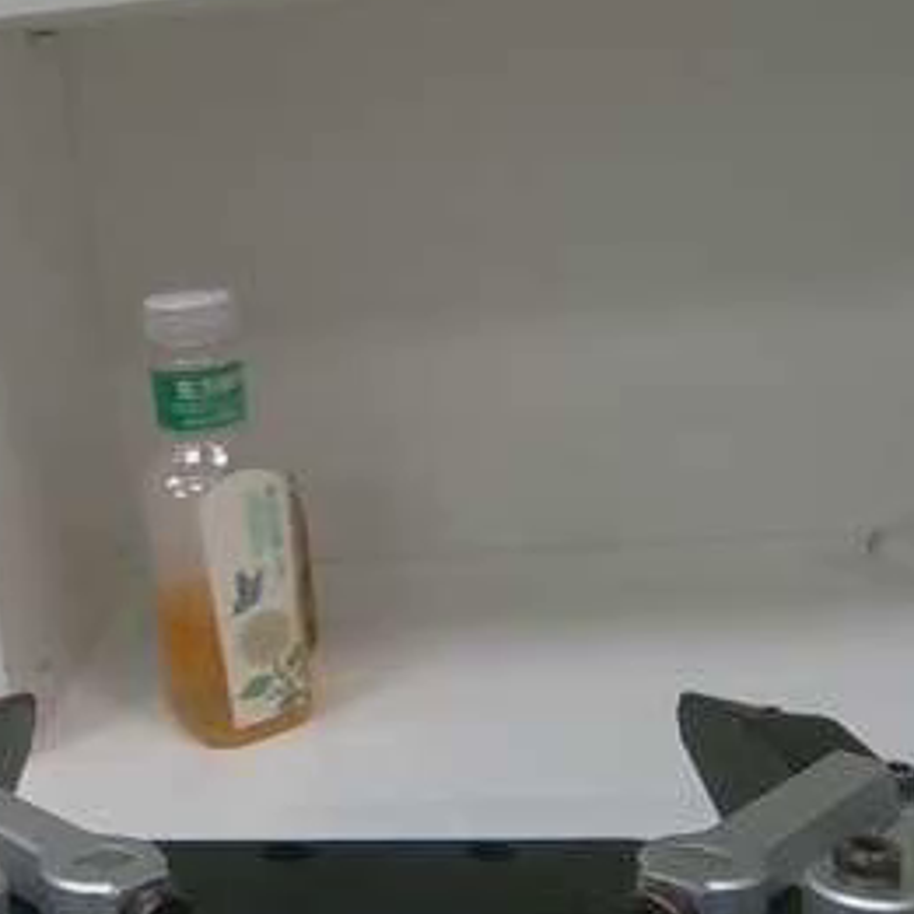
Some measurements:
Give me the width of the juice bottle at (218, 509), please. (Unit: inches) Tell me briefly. Around 2.7 inches, I'd say.
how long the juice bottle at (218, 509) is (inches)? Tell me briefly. Around 8.1 inches, longest side.
